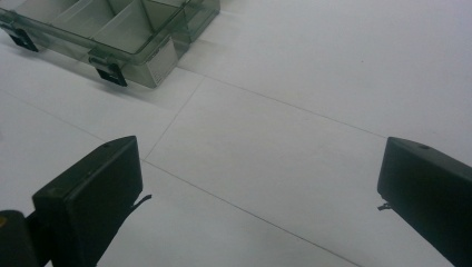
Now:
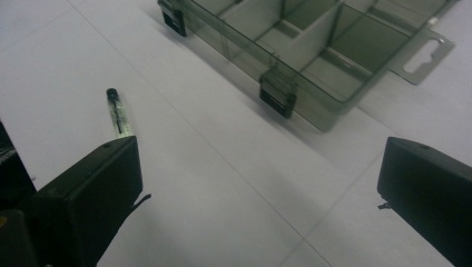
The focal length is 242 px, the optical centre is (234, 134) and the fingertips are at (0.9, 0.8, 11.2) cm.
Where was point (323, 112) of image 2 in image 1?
[136, 69]
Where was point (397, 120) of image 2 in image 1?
[205, 67]
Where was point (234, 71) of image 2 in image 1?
[83, 67]
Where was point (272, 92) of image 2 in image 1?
[101, 68]
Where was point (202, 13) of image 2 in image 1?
[40, 27]
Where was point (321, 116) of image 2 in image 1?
[140, 74]
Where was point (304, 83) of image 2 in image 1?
[112, 51]
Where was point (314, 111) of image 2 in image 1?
[135, 73]
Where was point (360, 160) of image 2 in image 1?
[181, 99]
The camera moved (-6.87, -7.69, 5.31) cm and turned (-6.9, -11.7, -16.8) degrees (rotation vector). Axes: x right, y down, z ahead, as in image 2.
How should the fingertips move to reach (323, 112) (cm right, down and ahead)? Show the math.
Same point in image 1: (136, 69)
Lens distortion: small
With the camera's turn undone = (136, 69) rotated by (6.9, 11.7, 16.8) degrees = (213, 22)
Parallax in x = 213 - 323 = -110 px
Pixels from centre = 213 - 234 = -21 px
Depth = (focal length * move right - pixels from centre * move ahead) / parallax = (242 * (-6.87) - (-21) * 5.31) / (-110) = (-1662.54 - (-111.51)) / (-110) = -1551.03 / (-110) = 14.1 cm
Right of the camera = (x - centre x) * depth / focal length = (323 - 234) * 14.1 / 242 = 5.2 cm
Down from the camera = (y - centre y) * depth / focal length = (112 - 134) * 14.1 / 242 = -1.3 cm
Offset = (right, down, depth) - fingertips = (5.2, -1.3, 14.1) - (0.9, 0.8, 11.2) = (4.3, -2.1, 2.9) cm
If I closed now, would that point be between the fingertips? no
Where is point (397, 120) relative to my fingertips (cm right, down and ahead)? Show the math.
Same point in image 1: (205, 67)
Lens distortion: small
With the camera's turn undone = (205, 67) rotated by (6.9, 11.7, 16.8) degrees = (280, 36)
Parallax in x = 280 - 397 = -117 px
Pixels from centre = 280 - 234 = 46 px
Depth = (focal length * move right - pixels from centre * move ahead) / parallax = (242 * (-6.87) - 46 * 5.31) / (-117) = (-1662.54 - 244.26) / (-117) = -1906.8 / (-117) = 16.3 cm
Right of the camera = (x - centre x) * depth / focal length = (397 - 234) * 16.3 / 242 = 11.0 cm
Down from the camera = (y - centre y) * depth / focal length = (120 - 134) * 16.3 / 242 = -0.9 cm
Offset = (right, down, depth) - fingertips = (11.0, -0.9, 16.3) - (0.9, 0.8, 11.2) = (10.1, -1.7, 5.1) cm
If I closed now, would that point be between the fingertips? no
